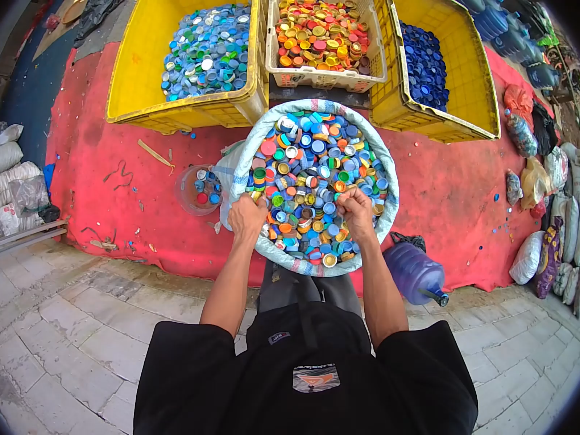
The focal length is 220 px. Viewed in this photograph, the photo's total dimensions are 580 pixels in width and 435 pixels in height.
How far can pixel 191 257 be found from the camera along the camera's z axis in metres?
1.299

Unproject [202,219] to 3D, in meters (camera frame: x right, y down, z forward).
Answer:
(-0.525, 0.009, 1.264)

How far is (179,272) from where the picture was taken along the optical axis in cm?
124.7

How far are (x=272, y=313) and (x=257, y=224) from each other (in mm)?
264

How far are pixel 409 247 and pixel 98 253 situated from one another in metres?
2.180

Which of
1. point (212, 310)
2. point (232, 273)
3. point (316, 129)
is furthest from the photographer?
point (316, 129)

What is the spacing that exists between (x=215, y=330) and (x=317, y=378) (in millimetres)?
195

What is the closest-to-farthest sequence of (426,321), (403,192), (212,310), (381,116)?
(212,310) < (381,116) < (426,321) < (403,192)

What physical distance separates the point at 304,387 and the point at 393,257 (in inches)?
42.42

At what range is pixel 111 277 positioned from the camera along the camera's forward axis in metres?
0.997

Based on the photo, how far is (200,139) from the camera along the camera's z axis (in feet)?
3.813

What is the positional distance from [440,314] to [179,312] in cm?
141.0

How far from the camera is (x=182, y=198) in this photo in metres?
1.068

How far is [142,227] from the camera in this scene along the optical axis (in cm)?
125.0

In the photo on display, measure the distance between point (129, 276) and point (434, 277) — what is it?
5.633ft

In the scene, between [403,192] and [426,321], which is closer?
[426,321]

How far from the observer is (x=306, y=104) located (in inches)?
20.20

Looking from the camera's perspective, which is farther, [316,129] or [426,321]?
[426,321]

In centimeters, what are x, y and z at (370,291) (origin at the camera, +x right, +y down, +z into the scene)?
(16.5, 15.0, 41.4)

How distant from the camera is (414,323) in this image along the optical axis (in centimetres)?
90.9

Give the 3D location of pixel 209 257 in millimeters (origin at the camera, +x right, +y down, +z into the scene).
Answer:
(-501, 246, 1303)

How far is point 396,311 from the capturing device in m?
0.367

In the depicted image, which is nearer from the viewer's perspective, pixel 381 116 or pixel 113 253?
pixel 381 116
